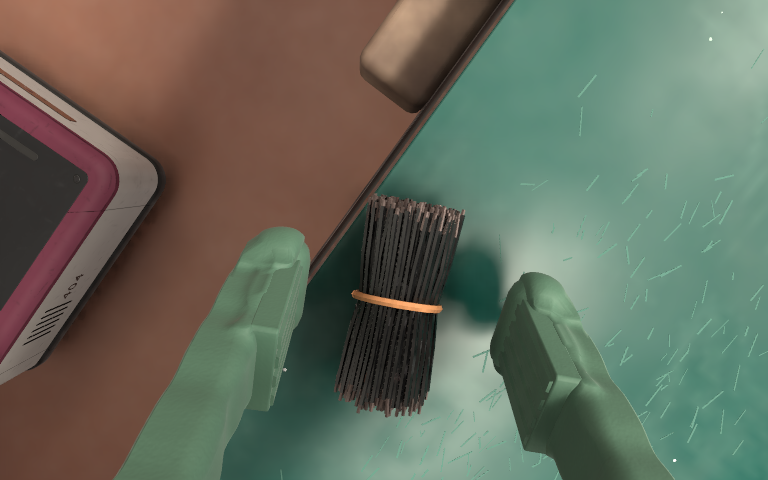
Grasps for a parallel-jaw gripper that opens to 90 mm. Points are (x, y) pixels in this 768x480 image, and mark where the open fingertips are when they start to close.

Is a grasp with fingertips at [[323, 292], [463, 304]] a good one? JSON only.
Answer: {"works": true}

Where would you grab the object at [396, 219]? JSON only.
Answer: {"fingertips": [[315, 280], [473, 307]]}

